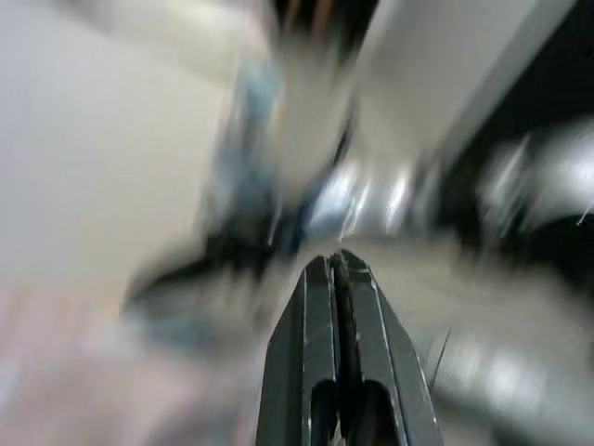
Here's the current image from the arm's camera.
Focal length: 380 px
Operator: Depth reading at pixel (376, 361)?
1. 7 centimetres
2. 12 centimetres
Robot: 1
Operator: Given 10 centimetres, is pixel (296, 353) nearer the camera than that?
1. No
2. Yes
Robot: 2
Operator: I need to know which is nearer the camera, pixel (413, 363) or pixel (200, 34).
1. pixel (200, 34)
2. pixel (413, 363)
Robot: 2
